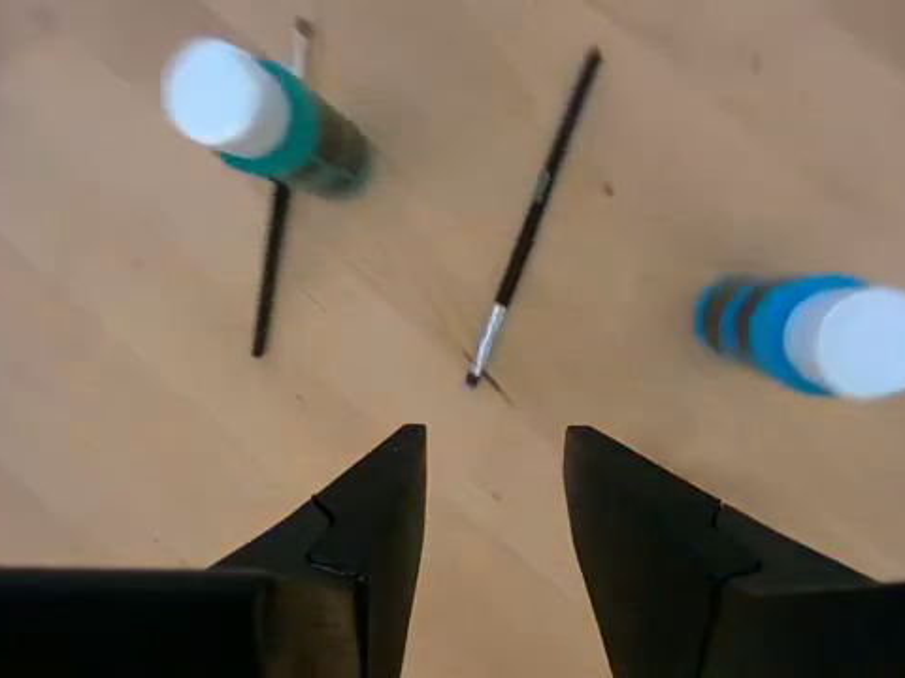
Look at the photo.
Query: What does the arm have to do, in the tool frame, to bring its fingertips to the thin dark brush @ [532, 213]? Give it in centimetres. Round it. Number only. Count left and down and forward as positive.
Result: (-3, -2, 15)
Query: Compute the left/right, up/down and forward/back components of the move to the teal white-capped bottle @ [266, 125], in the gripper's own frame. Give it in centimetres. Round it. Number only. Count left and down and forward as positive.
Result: (6, -6, 8)
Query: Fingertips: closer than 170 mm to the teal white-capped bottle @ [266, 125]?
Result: yep
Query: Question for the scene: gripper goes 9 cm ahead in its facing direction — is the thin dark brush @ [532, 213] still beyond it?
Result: yep
